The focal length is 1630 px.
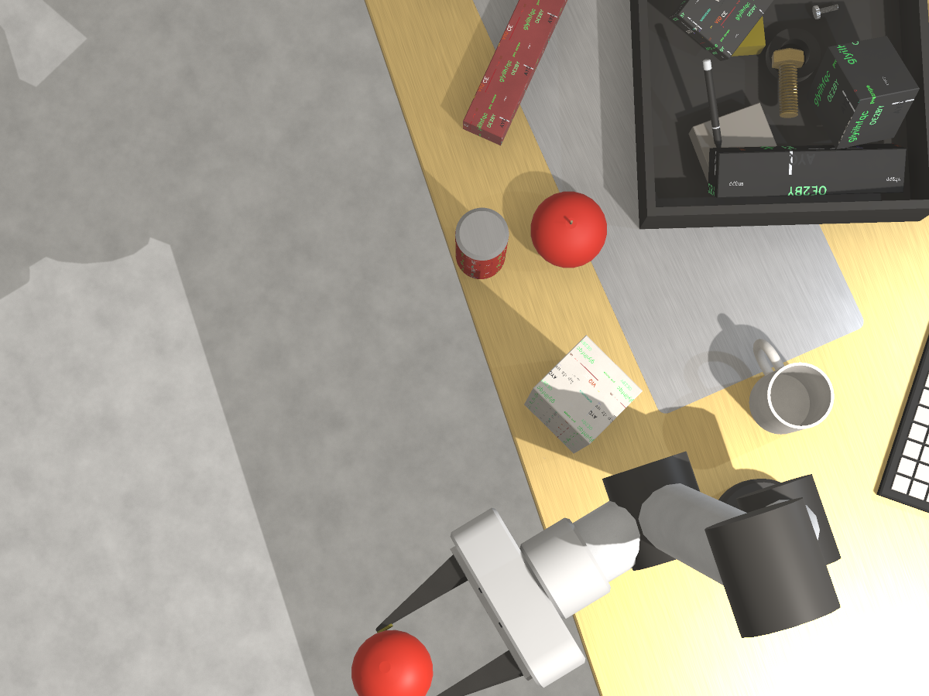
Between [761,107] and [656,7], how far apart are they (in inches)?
6.42

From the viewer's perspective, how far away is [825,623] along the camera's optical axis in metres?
1.696

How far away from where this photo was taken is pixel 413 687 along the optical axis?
4.443 feet

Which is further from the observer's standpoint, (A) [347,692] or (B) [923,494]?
(A) [347,692]

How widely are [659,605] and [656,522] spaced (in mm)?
392

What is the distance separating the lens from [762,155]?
1673mm

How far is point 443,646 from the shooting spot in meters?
2.594

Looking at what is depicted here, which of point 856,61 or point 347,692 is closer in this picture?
point 856,61

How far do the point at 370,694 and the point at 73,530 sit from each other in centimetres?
137.0

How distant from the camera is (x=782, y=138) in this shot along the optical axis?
5.732 feet

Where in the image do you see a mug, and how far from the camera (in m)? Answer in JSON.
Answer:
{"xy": [789, 394], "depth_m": 1.717}

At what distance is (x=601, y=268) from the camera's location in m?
1.735

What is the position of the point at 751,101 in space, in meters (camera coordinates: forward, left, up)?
(1.751, -0.309, 0.265)

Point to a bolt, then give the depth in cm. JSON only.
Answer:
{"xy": [787, 79], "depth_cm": 170.8}

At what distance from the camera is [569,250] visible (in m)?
1.670

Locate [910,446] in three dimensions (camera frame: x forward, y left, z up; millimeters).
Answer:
(1699, -465, -103)

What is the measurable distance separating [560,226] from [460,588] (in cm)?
107.2

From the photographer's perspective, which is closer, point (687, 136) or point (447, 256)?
point (687, 136)

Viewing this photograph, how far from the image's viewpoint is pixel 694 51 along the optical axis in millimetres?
1757
